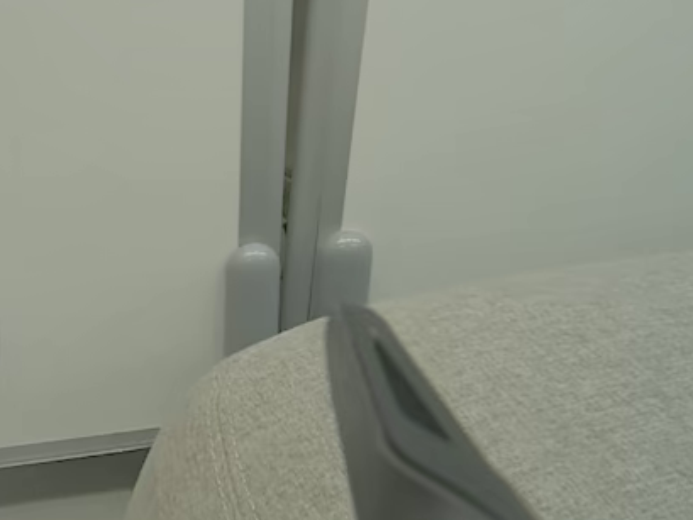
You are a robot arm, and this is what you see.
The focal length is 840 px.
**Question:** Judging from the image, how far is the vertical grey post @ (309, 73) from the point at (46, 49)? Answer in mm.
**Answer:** Estimated: 176 millimeters.

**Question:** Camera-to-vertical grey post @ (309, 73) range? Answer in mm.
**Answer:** The camera is 591 millimeters from the vertical grey post @ (309, 73).

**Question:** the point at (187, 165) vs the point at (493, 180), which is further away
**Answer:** The more distant is the point at (493, 180).

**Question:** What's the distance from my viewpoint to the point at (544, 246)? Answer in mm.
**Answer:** The camera is 714 millimeters from the point at (544, 246).

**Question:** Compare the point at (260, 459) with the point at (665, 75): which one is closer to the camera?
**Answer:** The point at (260, 459) is in front.

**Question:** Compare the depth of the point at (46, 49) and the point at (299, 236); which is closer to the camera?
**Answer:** Looks like the point at (46, 49).

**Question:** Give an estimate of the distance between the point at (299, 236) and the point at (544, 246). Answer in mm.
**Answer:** Just about 202 millimeters.

